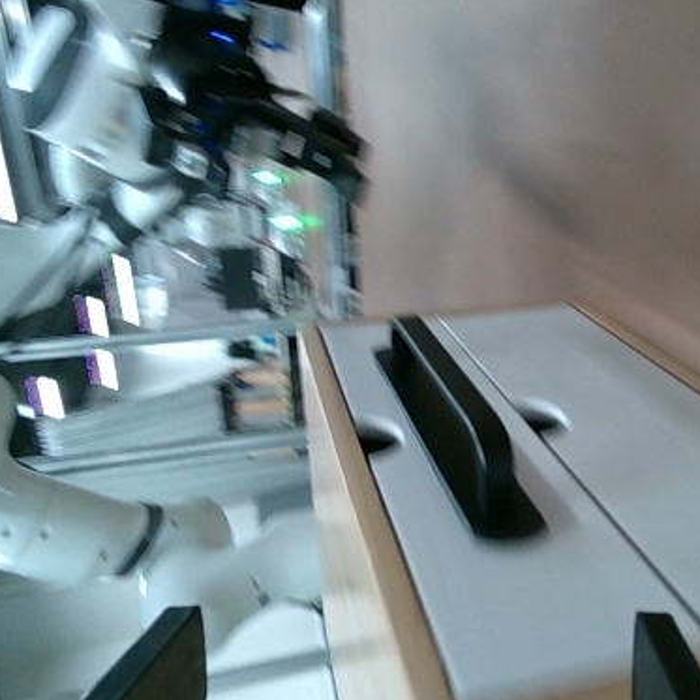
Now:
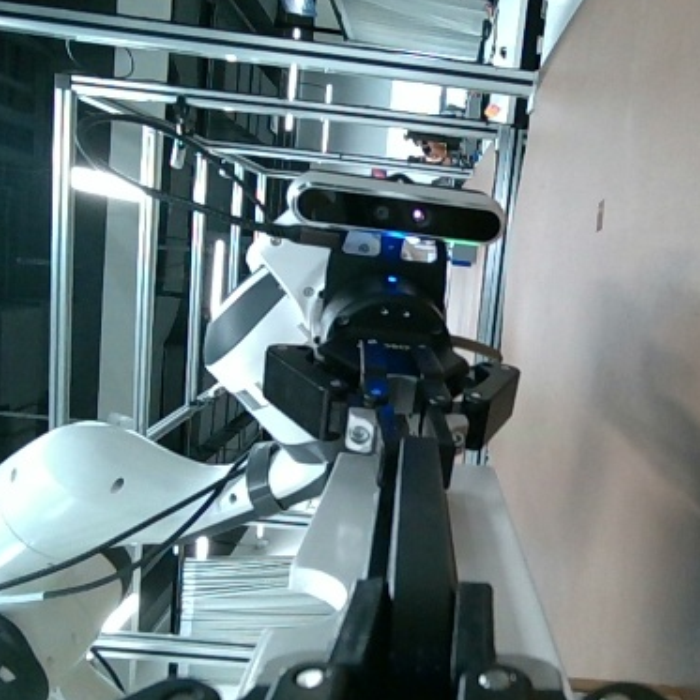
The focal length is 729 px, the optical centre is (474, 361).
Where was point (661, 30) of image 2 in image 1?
out of view
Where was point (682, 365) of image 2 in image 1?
[556, 43]
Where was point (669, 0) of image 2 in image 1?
out of view
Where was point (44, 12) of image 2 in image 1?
out of view
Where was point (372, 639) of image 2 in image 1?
on the gripper
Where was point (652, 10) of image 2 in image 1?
out of view
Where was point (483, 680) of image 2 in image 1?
on the gripper
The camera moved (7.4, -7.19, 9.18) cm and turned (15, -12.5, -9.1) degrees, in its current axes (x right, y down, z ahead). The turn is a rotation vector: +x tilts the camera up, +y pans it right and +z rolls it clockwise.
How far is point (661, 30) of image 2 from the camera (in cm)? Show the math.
Match in image 1: out of view, so can't triangulate
Depth ≈ 55.2 cm
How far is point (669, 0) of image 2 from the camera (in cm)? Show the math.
Match in image 1: out of view, so can't triangulate
Depth ≈ 53.7 cm
